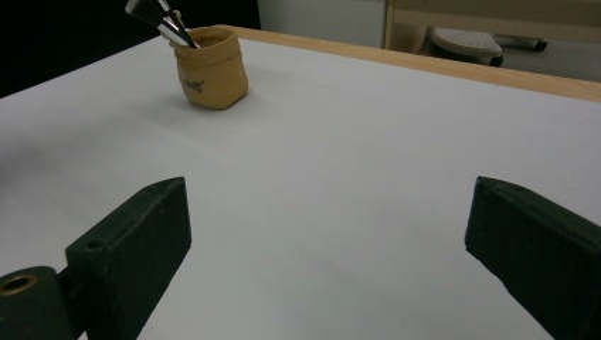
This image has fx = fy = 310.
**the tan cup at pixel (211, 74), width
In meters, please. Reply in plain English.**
The estimated width of the tan cup at pixel (211, 74) is 0.077 m.

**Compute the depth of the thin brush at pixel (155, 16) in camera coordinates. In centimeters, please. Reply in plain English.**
The estimated depth of the thin brush at pixel (155, 16) from the camera is 30.6 cm.

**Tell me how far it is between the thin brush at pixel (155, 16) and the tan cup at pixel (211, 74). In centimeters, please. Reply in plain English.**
As the crow flies, the thin brush at pixel (155, 16) to the tan cup at pixel (211, 74) is 7.7 cm.

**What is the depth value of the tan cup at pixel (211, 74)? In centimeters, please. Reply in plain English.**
From the lens, the tan cup at pixel (211, 74) is about 34.8 cm away.

